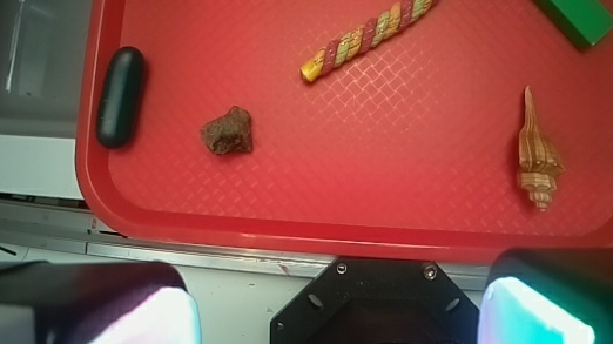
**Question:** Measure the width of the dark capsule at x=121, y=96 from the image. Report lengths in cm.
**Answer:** 2.5 centimetres

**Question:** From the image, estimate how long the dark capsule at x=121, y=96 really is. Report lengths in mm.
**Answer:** 71 millimetres

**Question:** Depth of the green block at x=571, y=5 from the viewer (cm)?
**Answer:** 26.8 centimetres

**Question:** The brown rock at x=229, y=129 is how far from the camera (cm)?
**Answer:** 25.2 centimetres

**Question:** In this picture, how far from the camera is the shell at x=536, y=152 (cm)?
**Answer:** 25.4 centimetres

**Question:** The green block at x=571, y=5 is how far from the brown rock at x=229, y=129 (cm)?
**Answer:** 25.6 centimetres

